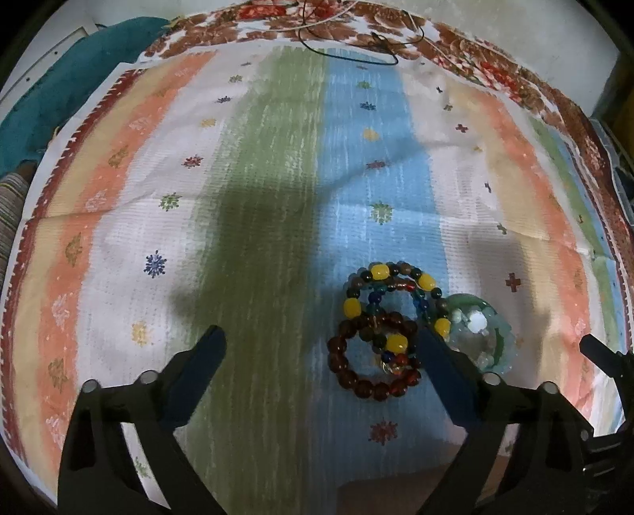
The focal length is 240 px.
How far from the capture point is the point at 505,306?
17.9 cm

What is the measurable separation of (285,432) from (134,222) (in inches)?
8.54

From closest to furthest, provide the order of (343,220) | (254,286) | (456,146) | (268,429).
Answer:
(268,429) < (254,286) < (343,220) < (456,146)

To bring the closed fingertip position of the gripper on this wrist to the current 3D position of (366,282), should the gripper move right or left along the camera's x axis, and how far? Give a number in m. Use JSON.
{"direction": "right", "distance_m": 0.034}

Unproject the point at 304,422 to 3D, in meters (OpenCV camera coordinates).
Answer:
(-0.011, 0.108, 0.138)

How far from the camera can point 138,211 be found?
0.180m

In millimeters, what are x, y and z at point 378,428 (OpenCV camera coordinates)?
(41, 119, 141)

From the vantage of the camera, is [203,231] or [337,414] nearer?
[337,414]

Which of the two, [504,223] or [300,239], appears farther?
[504,223]

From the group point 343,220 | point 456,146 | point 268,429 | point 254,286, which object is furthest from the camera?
point 456,146

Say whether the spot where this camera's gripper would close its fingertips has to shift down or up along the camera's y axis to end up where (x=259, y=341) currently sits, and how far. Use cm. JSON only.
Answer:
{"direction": "down", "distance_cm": 2.0}

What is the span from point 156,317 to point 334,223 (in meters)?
0.161

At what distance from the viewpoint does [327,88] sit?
273mm

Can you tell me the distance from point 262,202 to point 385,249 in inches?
4.30

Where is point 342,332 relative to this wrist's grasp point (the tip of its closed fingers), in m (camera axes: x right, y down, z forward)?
(0.015, 0.014, 0.033)

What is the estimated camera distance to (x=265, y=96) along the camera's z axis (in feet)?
0.839

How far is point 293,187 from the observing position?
207mm

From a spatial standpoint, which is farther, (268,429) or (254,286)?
(254,286)

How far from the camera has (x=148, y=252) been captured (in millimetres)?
169

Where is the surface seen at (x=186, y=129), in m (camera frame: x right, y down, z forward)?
(-0.160, -0.158, 0.227)

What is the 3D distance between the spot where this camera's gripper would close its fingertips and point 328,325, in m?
0.039

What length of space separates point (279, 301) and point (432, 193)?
0.571ft

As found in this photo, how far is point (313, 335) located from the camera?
0.537ft

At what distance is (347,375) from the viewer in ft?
0.497

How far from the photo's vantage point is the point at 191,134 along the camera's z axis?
0.224 meters

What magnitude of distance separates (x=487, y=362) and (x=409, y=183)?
18.1 centimetres

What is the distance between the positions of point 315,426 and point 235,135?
27.8 centimetres
